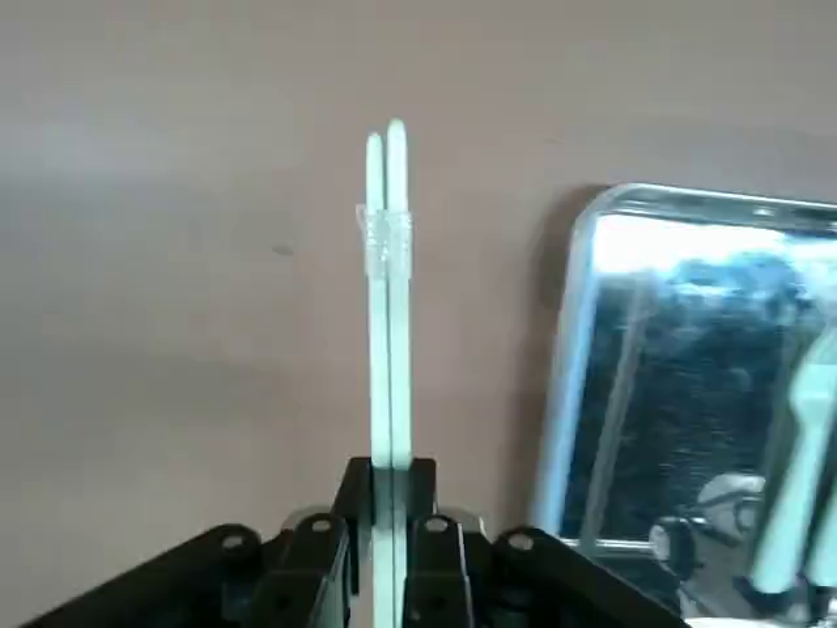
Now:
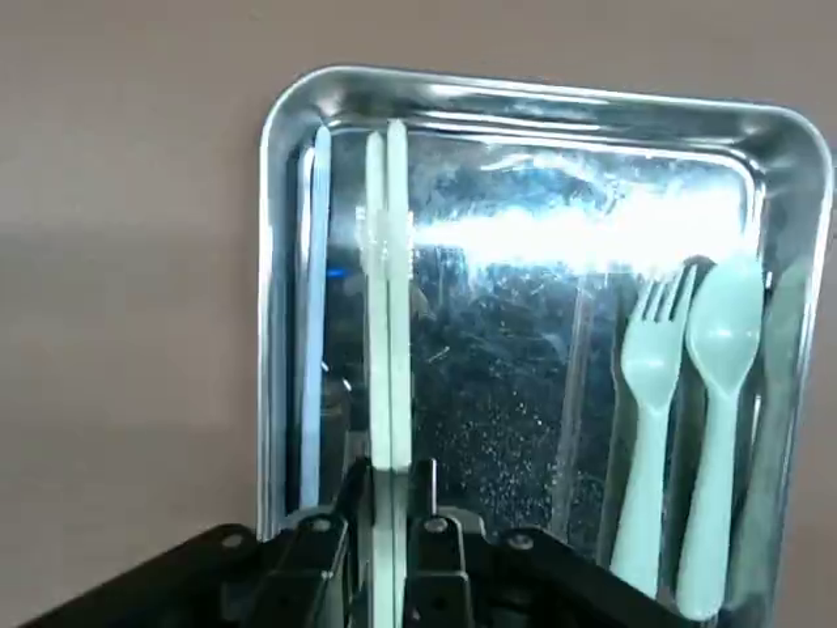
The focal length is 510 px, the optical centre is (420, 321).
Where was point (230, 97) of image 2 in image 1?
[537, 188]
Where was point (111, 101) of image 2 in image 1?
[457, 189]
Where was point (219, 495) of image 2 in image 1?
[494, 463]
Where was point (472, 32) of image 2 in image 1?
[712, 146]
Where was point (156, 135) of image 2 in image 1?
[484, 213]
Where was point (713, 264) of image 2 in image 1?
out of view
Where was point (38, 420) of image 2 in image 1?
hidden
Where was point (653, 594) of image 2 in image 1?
[792, 558]
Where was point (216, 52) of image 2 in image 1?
[531, 157]
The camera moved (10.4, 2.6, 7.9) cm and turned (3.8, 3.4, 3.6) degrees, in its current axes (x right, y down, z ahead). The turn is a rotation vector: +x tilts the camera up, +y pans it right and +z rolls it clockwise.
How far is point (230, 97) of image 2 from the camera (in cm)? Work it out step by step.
Same point in image 1: (537, 188)
Lens distortion: small
With the camera's turn undone = (537, 188) rotated by (-3.8, -3.4, -3.6) degrees = (497, 219)
Disparity in x = 497 - 230 = 267 px
Pixels from centre = 497 - 420 = 77 px
Depth = (focal length * move right - pixels from centre * move ahead) / disparity = (510 * 10.4 - 77 * 7.9) / 267 = (5304 - 608.3) / 267 = 4695.7 / 267 = 17.6 cm
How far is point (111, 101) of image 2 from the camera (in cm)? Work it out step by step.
Same point in image 1: (457, 189)
Lens distortion: small
With the camera's turn undone = (457, 189) rotated by (-3.8, -3.4, -3.6) degrees = (419, 224)
Disparity in x = 419 - 111 = 308 px
Pixels from centre = 419 - 420 = -1 px
Depth = (focal length * move right - pixels from centre * move ahead) / disparity = (510 * 10.4 - (-1) * 7.9) / 308 = (5304 - (-7.9)) / 308 = 5311.9 / 308 = 17.2 cm
